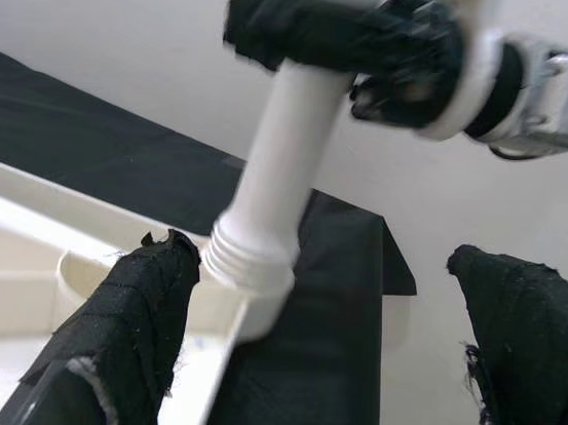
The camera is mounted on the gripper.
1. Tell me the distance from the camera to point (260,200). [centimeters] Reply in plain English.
The distance between the camera and point (260,200) comes out to 25.0 cm.
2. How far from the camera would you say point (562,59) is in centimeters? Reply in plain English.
Point (562,59) has a depth from the camera of 19.9 cm.
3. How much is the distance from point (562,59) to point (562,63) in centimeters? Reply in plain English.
Point (562,59) and point (562,63) sit about 0.2 cm from each other.
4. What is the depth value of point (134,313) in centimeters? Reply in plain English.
Measured from the camera, point (134,313) is 7.0 cm away.
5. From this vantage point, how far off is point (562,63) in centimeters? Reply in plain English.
Point (562,63) appears at a camera distance of 19.9 cm.
